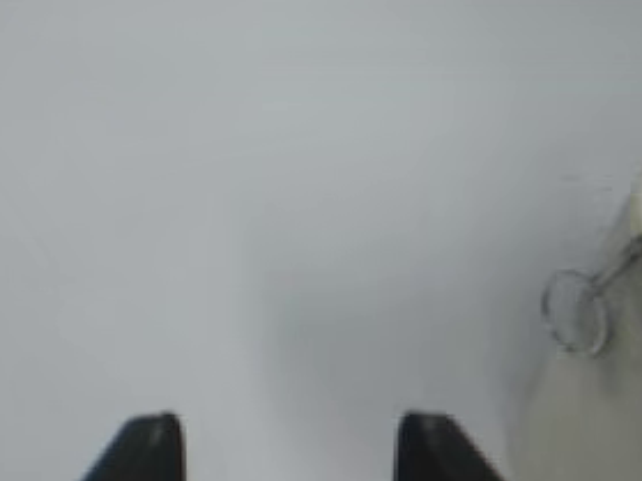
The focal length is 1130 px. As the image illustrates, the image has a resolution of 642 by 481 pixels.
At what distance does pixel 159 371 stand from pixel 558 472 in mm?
160

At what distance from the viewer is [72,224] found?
50.6 cm

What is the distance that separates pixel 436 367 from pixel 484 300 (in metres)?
0.048

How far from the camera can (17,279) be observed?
0.480 metres

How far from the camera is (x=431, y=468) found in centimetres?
10.4

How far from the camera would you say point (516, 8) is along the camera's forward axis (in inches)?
26.93

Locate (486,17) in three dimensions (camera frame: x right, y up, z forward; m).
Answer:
(0.098, 0.133, 0.674)

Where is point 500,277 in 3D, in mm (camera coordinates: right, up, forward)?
(83, -17, 530)

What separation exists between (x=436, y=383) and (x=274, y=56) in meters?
0.222

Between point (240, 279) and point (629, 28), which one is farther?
point (629, 28)

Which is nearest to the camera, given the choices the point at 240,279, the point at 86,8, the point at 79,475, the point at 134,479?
the point at 134,479

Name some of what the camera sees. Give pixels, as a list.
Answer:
- zipper [581,311]

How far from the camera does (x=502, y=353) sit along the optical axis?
0.499 metres

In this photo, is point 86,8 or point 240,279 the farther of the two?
point 86,8

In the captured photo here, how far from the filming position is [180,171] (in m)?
0.542

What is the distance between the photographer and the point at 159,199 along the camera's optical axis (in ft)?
1.729

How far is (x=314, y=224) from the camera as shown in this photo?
0.532m

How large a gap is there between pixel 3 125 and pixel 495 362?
25.8 cm
